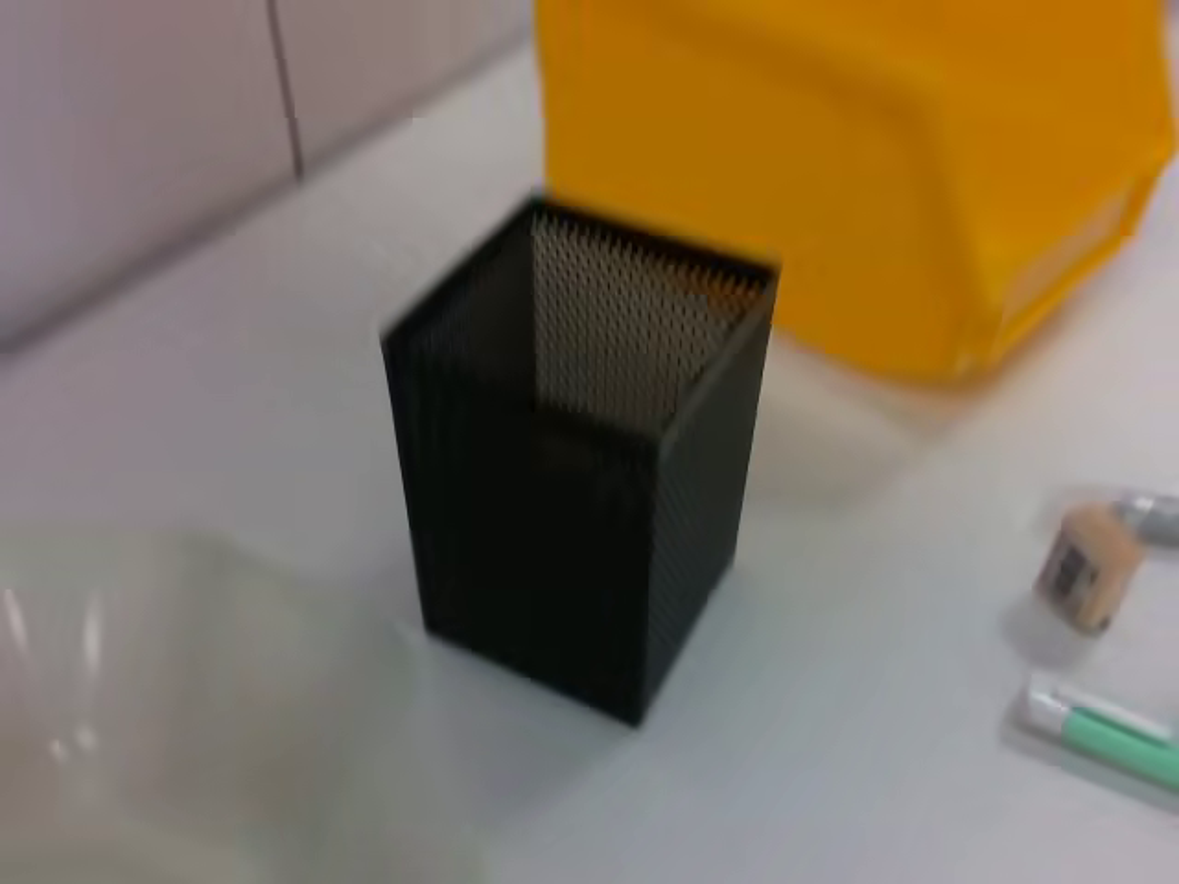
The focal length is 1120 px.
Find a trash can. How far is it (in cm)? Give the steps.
Pixel: (575, 378)
Endpoints: (494, 660), (625, 226)
Apparent size = √((625 − 494)² + (660 − 226)²) = 453 px
True size ≈ 12.7 cm
Depth = focal length × true size / apparent size = 1120 × 12.7 / 453 = 31.4 cm
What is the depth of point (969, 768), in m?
0.303
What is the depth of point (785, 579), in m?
0.349
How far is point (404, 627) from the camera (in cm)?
33.3
